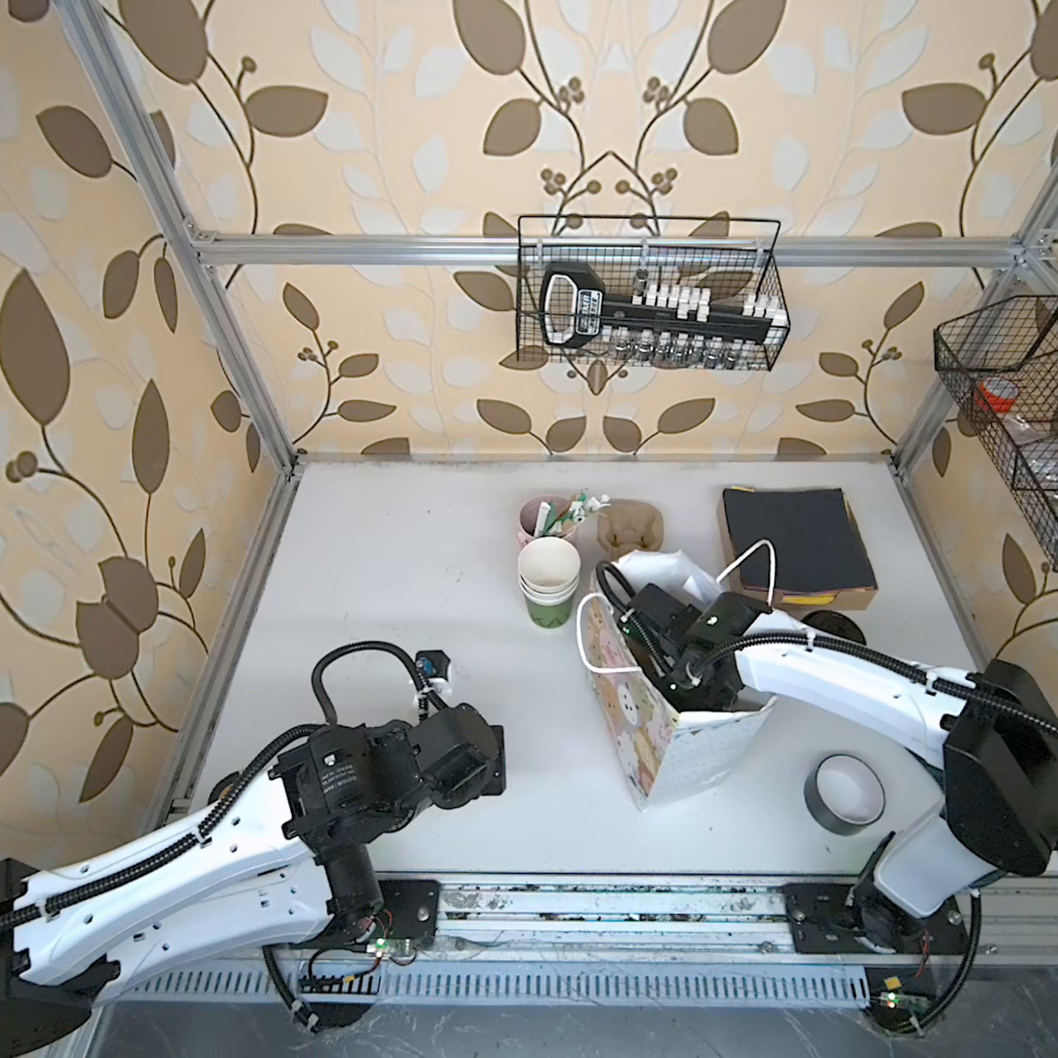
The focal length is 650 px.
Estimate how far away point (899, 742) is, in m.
0.499
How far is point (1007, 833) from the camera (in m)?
0.445
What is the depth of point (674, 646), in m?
0.655
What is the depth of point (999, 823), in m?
0.444
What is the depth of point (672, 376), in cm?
112.6
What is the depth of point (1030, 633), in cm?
94.9
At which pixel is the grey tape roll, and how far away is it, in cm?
(830, 823), 82.6 cm
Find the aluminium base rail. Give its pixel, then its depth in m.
(760, 909), 0.767 m
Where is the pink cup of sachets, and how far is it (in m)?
(540, 515), 0.900 m
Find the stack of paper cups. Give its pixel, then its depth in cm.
(547, 571), 96.7 cm
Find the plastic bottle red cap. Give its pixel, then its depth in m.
(1036, 438), 0.703 m
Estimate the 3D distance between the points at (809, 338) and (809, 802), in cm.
70.4
